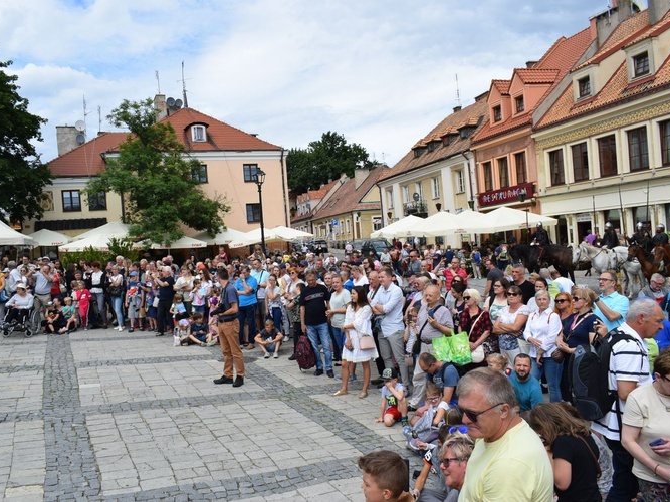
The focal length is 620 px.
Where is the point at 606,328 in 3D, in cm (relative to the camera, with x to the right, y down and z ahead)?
(287, 82, 663)

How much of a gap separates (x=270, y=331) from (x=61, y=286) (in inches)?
293

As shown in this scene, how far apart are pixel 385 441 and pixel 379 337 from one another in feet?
9.15

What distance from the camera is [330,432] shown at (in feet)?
24.7

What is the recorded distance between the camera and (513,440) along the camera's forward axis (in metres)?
2.70

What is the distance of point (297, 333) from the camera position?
11987mm

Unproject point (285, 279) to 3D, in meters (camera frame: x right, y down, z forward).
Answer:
(-1.10, 0.64, 13.82)

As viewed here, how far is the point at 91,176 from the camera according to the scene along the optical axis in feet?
129

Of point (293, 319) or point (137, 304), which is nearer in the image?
point (293, 319)

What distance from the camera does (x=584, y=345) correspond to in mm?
6126

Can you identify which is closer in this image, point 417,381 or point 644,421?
point 644,421

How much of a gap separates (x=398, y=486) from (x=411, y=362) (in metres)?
5.41

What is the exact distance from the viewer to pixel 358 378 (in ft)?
34.5

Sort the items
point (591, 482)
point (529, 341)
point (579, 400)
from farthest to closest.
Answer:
point (529, 341) > point (579, 400) > point (591, 482)

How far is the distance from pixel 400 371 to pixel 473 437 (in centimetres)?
671

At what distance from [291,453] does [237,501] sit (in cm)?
128

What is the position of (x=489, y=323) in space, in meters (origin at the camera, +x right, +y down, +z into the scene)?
(1.93, 0.91, 7.79)

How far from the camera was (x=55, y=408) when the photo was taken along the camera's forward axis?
872 cm

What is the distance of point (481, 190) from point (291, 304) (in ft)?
83.5

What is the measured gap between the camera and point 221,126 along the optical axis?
43.0 m

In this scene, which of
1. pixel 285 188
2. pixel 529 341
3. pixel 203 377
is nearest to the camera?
pixel 529 341

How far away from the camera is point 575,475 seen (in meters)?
3.44

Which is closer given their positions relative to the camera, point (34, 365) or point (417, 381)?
point (417, 381)
